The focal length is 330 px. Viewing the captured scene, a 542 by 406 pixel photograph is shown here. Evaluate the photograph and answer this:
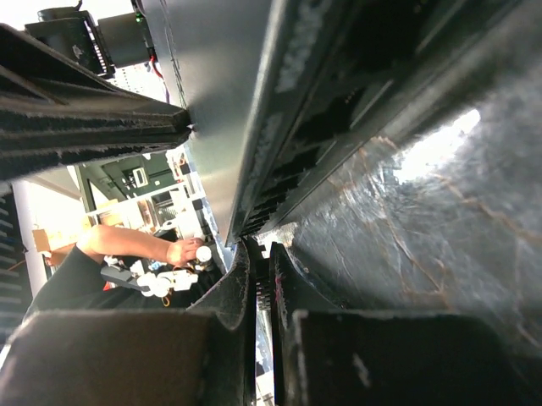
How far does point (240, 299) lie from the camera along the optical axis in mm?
85

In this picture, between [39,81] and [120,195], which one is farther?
[120,195]

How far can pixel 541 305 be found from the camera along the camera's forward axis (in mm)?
38

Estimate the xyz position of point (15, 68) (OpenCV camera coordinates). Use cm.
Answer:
(-9.2, -4.9, 11.8)

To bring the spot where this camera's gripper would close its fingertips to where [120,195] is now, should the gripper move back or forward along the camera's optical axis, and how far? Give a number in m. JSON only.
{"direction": "forward", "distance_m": 4.171}

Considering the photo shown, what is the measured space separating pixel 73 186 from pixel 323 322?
1.115m

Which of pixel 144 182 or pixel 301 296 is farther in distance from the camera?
pixel 144 182

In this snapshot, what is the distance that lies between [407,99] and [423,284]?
33 millimetres

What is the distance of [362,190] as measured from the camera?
68mm

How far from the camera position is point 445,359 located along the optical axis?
1.21 inches

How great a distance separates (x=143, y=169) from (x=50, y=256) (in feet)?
5.093

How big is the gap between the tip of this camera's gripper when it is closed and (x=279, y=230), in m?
0.012

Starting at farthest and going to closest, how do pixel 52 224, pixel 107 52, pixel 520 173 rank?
pixel 52 224, pixel 107 52, pixel 520 173

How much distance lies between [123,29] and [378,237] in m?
0.472

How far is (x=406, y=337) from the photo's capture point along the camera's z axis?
1.26 inches

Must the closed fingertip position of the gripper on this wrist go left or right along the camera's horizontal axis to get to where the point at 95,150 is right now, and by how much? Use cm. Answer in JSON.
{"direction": "left", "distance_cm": 5.2}

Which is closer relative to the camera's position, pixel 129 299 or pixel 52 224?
pixel 129 299

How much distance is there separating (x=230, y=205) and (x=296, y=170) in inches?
1.16

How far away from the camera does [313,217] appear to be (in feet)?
0.336

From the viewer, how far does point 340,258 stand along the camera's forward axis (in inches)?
3.68

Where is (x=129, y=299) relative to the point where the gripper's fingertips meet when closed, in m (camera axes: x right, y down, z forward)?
(-0.370, 0.232, 0.724)

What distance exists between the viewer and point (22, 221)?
139.41 inches

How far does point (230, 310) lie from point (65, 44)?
0.453 m

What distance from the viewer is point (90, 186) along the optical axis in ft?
13.938

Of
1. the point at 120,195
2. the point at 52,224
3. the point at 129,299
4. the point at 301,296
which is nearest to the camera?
the point at 301,296

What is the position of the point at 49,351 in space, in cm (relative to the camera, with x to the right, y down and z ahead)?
(-2.1, 1.4, 3.1)

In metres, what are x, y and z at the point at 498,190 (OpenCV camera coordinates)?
(0.027, -0.002, 0.038)
